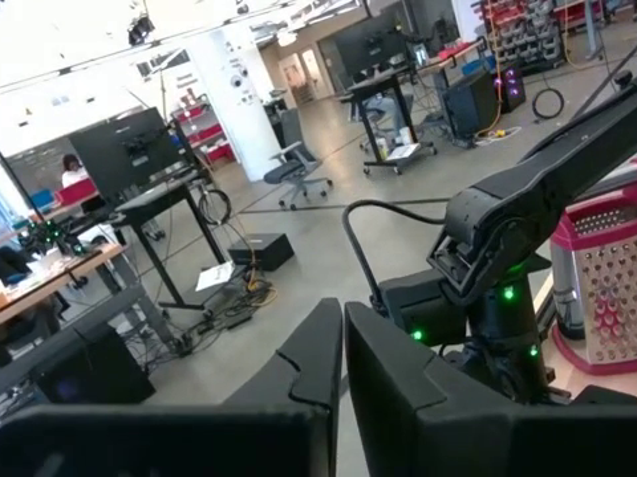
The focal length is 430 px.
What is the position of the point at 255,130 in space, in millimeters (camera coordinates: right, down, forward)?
(-815, -1384, 5493)

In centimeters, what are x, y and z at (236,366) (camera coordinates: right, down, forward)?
(-47.8, 74.6, 247.5)

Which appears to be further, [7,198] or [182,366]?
[7,198]

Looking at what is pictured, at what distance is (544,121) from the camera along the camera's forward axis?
402.2cm

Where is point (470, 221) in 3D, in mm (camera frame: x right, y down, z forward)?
(123, -13, 354)

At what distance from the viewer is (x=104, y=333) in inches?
96.53

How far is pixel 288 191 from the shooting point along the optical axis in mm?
5350

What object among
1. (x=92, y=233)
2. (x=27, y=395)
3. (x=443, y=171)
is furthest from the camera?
(x=443, y=171)

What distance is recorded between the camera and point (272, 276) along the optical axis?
342.3 cm

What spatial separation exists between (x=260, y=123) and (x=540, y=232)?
540.8 centimetres

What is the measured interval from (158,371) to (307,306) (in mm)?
1063

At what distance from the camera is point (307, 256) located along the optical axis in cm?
350.3

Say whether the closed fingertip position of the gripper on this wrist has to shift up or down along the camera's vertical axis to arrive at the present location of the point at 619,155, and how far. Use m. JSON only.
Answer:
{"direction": "up", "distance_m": 0.088}

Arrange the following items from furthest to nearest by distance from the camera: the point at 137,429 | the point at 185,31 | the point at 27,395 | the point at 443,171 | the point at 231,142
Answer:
the point at 231,142 → the point at 185,31 → the point at 443,171 → the point at 27,395 → the point at 137,429

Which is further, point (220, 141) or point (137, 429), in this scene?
point (220, 141)

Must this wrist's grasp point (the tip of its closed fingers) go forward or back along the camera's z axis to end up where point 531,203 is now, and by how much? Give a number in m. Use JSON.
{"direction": "forward", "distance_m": 0.239}

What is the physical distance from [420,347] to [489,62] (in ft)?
17.923

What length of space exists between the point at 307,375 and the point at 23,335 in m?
2.914

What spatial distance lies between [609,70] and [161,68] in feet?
16.118

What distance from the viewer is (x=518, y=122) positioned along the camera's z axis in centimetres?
429.2

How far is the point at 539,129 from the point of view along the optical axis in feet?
12.841

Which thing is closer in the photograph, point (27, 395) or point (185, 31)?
point (27, 395)

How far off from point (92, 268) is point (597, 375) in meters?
2.635

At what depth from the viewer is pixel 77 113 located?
184.45 inches

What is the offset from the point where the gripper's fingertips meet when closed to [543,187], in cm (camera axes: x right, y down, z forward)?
(17.5, -6.1, 24.3)

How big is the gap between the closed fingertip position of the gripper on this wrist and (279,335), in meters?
2.560

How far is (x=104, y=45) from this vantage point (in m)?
4.606
